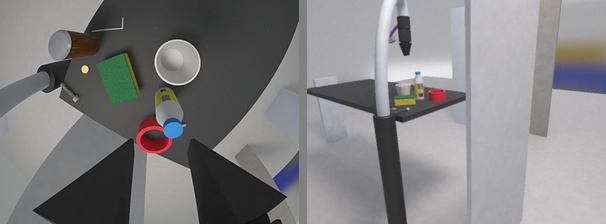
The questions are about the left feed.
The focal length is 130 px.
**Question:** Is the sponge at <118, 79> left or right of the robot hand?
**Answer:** left

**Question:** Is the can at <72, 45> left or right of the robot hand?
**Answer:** left

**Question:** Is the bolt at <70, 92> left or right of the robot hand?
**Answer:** left

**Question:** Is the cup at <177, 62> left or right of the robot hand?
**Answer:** right

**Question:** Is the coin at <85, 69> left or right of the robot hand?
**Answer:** left

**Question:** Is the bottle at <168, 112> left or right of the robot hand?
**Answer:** right

